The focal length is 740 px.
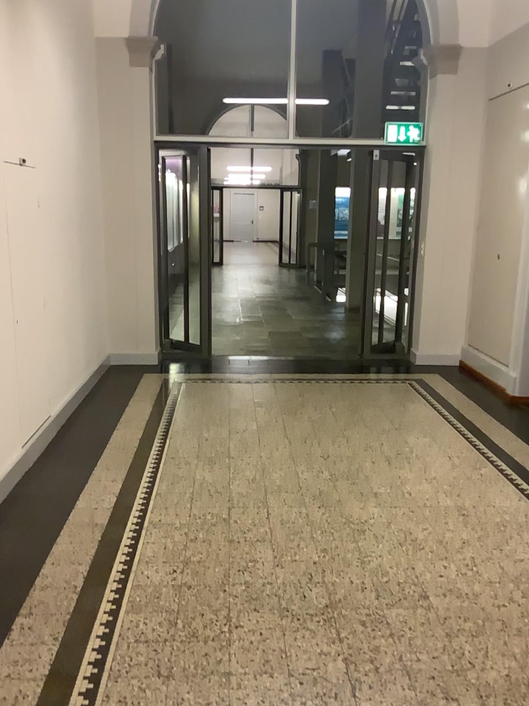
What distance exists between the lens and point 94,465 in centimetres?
437

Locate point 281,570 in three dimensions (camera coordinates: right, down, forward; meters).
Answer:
(0.07, 0.93, 3.14)

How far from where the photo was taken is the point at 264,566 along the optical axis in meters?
3.17

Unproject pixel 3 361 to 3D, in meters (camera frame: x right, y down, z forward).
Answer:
(-1.37, 0.05, 3.88)

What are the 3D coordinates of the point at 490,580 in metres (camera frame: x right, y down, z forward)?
(0.95, 0.96, 3.08)

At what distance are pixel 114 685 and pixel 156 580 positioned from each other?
69 cm

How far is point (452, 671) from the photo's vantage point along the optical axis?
2.46m

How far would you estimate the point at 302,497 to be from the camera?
3951 mm

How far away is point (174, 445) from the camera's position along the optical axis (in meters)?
4.77

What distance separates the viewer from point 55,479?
4.14 m

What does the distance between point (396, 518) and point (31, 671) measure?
1.94 m

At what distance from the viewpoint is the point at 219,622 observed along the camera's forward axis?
2.73m

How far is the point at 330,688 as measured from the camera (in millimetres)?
2356

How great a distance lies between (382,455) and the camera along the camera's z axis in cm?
465
